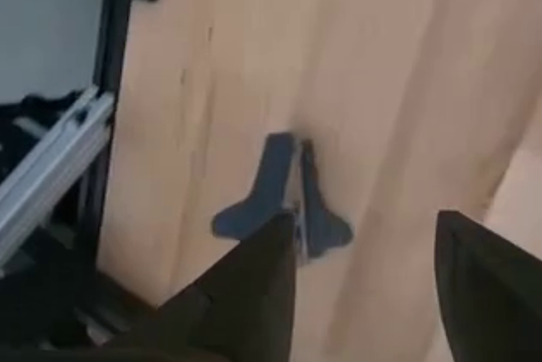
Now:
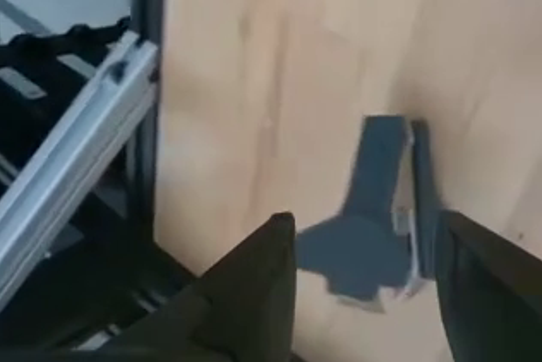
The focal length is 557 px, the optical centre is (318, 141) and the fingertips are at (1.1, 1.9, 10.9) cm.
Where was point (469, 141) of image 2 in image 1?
[338, 151]
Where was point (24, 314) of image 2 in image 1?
out of view
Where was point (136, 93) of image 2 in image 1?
[94, 133]
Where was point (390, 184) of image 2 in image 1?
[283, 182]
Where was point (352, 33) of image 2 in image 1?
[260, 81]
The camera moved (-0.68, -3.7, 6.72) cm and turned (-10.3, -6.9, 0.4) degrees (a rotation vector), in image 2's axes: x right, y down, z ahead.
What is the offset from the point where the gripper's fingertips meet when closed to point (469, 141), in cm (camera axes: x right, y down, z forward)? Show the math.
Same point in image 1: (338, 151)
Lens distortion: small
With the camera's turn undone = (338, 151) rotated by (10.3, 6.9, -0.4) degrees = (406, 49)
Disparity in y = 49 - 141 = -92 px
Pixels from centre = 49 - 141 = -92 px
Depth = (focal length × move down - pixels from centre × move ahead) / disparity = (557 × (-3.7) - (-92) × 6.72) / (-92) = (-2060.9 - (-618.24)) / (-92) = -1442.66 / (-92) = 15.7 cm
Right of the camera = (x - centre x) × depth / focal length = (469 - 318) × 15.7 / 557 = 4.3 cm
Down from the camera = (y - centre y) × depth / focal length = (141 - 141) × 15.7 / 557 = 0.0 cm
From the fingertips = (right, down, depth) - fingertips = (4.3, 0.0, 15.7) - (1.1, 1.9, 10.9) = (3.2, -1.9, 4.8) cm
Between the fingers? no
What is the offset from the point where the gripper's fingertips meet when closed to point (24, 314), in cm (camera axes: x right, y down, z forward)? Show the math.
Same point in image 1: out of view, so can't triangulate
Depth by eye ≈ 23.1 cm
Right of the camera = (x - centre x) × depth / focal length = (24 - 318) × 23.1 / 557 = -12.2 cm
Down from the camera = (y - centre y) × depth / focal length = (314 - 141) × 23.1 / 557 = 7.2 cm
From the fingertips = (right, down, depth) - fingertips = (-12.2, 7.2, 23.1) - (1.1, 1.9, 10.9) = (-13.3, 5.3, 12.2) cm
Between the fingers? no
